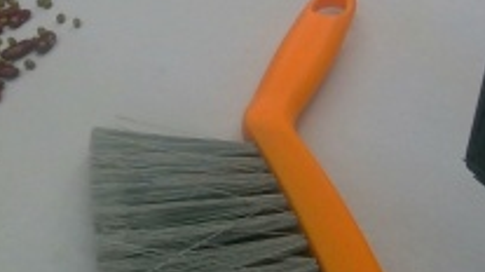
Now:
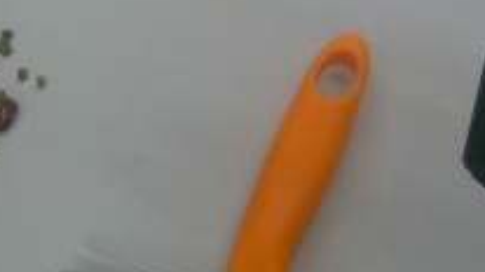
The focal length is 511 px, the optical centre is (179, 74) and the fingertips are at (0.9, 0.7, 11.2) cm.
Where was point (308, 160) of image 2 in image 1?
[309, 49]
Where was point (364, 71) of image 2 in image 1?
[353, 1]
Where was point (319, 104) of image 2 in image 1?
[317, 19]
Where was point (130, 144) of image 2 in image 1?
[154, 59]
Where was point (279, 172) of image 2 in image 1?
[286, 57]
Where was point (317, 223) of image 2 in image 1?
[319, 102]
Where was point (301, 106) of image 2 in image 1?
[301, 18]
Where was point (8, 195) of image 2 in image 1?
[45, 93]
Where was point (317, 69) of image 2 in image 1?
[314, 2]
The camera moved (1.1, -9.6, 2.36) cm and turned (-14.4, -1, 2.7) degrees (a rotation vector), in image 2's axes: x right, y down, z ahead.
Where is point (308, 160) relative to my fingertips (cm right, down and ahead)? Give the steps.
In image 1: (309, 49)
Lens distortion: small
With the camera's turn undone = (309, 49) rotated by (14.4, 1, -2.7) degrees = (320, -91)
Shift in y = -91 - 160 = -251 px
Pixels from centre = -91 - 74 = -165 px
Depth = (focal length * move down - pixels from centre * move ahead) / shift = (511 * (-9.6) - (-165) * 2.36) / (-251) = (-4905.6 - (-389.4)) / (-251) = -4516.2 / (-251) = 18.0 cm
Right of the camera = (x - centre x) * depth / focal length = (308 - 179) * 18.0 / 511 = 4.5 cm
Down from the camera = (y - centre y) * depth / focal length = (160 - 74) * 18.0 / 511 = 3.0 cm
From the fingertips = (right, down, depth) - fingertips = (4.5, 3.0, 18.0) - (0.9, 0.7, 11.2) = (3.6, 2.3, 6.8) cm
Between the fingers? no
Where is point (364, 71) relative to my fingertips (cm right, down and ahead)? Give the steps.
In image 1: (353, 1)
Lens distortion: small
With the camera's turn undone = (353, 1) rotated by (14.4, 1, -2.7) degrees = (369, -148)
Shift in y = -148 - 71 = -219 px
Pixels from centre = -148 - 74 = -222 px
Depth = (focal length * move down - pixels from centre * move ahead) / shift = (511 * (-9.6) - (-222) * 2.36) / (-219) = (-4905.6 - (-523.92)) / (-219) = -4381.68 / (-219) = 20.0 cm
Right of the camera = (x - centre x) * depth / focal length = (364 - 179) * 20.0 / 511 = 7.2 cm
Down from the camera = (y - centre y) * depth / focal length = (71 - 74) * 20.0 / 511 = -0.1 cm
From the fingertips = (right, down, depth) - fingertips = (7.2, -0.1, 20.0) - (0.9, 0.7, 11.2) = (6.3, -0.8, 8.8) cm
Between the fingers? no
